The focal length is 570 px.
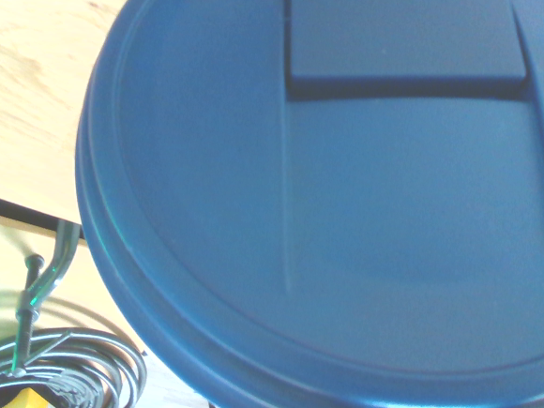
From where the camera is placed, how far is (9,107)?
37.2 cm

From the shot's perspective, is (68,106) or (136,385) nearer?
(68,106)

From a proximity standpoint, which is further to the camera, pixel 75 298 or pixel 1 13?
pixel 75 298

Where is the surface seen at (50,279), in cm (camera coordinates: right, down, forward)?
(-21.3, 7.3, 54.7)

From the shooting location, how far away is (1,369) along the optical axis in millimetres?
697

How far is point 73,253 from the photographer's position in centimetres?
55.8

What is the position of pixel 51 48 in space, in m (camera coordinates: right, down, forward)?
(-0.138, -0.097, 0.358)

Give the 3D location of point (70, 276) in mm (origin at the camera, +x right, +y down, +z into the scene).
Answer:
(-231, 83, 656)

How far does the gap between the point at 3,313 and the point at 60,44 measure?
44.8 cm

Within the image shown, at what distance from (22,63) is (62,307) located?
40.8 centimetres

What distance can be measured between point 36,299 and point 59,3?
315 millimetres

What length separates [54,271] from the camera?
1.794 ft

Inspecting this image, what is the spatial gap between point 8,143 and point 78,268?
0.949ft

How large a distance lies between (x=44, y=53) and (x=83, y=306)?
1.371 feet

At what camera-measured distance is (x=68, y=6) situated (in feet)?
1.135

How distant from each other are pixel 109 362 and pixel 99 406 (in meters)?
0.095

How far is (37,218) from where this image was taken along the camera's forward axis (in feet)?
2.038

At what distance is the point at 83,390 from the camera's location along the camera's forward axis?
2.541ft

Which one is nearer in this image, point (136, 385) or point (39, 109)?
point (39, 109)

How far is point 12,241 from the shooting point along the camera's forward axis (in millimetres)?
623

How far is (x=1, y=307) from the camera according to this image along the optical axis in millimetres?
683
